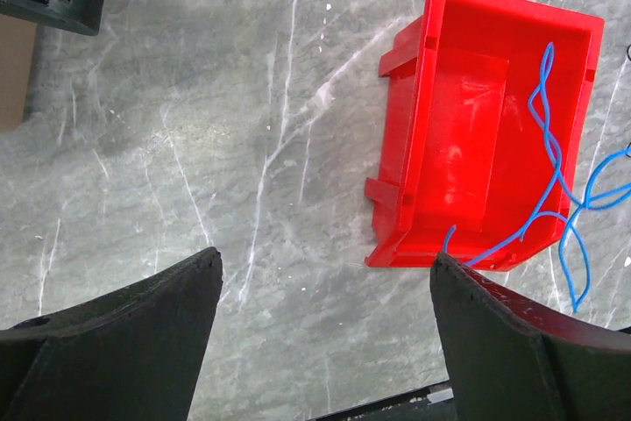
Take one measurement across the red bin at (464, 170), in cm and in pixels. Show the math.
Actual size ≈ 12.7 cm
Edges: (385, 126), (578, 148)
Size in the image = √((578 - 385)² + (148 - 126)²) = 194 px
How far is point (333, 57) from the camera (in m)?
0.274
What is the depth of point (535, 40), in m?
0.253
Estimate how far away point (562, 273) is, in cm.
35.7
